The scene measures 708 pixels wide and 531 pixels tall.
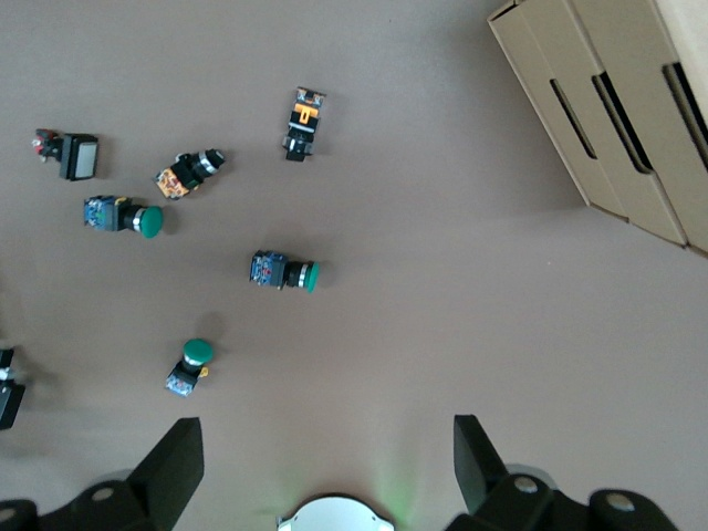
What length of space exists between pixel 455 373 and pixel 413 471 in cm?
18.8

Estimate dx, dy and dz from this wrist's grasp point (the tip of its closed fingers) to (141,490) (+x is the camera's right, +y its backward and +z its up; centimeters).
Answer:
(-4.6, 5.2, 0.1)

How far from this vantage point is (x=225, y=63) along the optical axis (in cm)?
45.6

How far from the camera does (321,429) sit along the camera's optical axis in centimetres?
63.1

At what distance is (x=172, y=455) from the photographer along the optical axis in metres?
0.125

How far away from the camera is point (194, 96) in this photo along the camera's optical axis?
468 millimetres

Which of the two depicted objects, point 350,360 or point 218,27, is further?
point 350,360

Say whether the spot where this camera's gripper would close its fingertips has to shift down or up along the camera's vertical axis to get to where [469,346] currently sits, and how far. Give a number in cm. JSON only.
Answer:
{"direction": "down", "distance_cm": 4.8}

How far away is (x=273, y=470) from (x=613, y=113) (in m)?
0.639

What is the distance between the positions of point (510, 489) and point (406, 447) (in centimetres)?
58.3

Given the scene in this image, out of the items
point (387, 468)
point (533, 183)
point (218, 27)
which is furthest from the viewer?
point (387, 468)

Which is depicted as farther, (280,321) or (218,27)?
(280,321)

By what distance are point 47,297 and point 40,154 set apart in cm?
19.3

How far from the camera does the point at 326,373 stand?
59.6 centimetres

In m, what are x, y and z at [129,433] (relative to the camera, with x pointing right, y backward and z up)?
(-0.341, -0.638, -0.249)

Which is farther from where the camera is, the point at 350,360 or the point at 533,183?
the point at 350,360

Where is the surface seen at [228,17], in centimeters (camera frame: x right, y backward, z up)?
(-13.3, -44.0, 26.0)

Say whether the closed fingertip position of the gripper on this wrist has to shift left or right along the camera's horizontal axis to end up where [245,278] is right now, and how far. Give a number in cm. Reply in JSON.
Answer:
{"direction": "left", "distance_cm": 13.1}

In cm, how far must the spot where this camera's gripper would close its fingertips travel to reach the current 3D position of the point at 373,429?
50.2

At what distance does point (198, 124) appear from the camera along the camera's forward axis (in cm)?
47.9

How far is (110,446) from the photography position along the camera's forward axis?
64.7 centimetres

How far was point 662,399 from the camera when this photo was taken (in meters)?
0.607

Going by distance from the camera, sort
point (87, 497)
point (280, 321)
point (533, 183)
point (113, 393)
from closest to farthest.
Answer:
point (87, 497) → point (533, 183) → point (280, 321) → point (113, 393)

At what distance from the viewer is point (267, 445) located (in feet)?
2.112

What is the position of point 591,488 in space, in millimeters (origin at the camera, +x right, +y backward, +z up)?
(370, -668, -349)

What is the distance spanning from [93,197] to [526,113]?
1.640 feet

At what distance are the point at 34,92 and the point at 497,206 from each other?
1.764 feet
